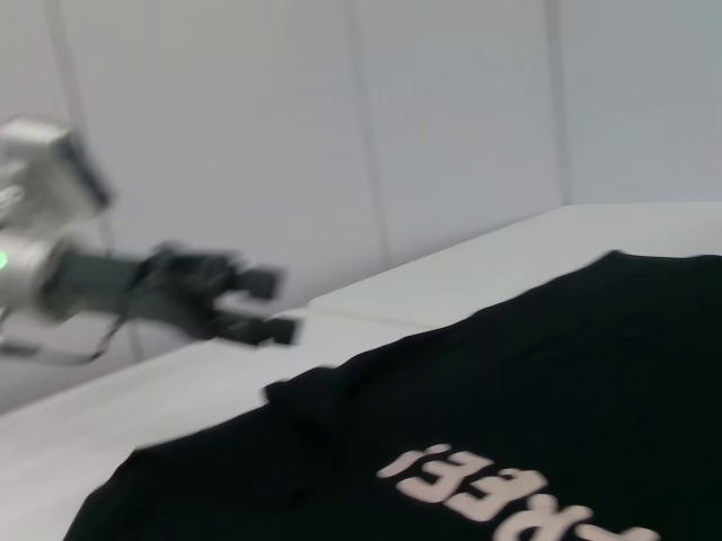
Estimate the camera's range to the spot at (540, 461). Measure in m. 0.411 meters
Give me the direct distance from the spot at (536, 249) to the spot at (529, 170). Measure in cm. 26.9 centimeters
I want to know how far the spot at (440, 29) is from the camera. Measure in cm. 106.4 centimeters
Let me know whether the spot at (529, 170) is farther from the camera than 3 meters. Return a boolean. false
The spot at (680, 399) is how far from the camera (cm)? 45.2 centimeters
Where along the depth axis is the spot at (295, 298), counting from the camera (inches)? 38.7 inches
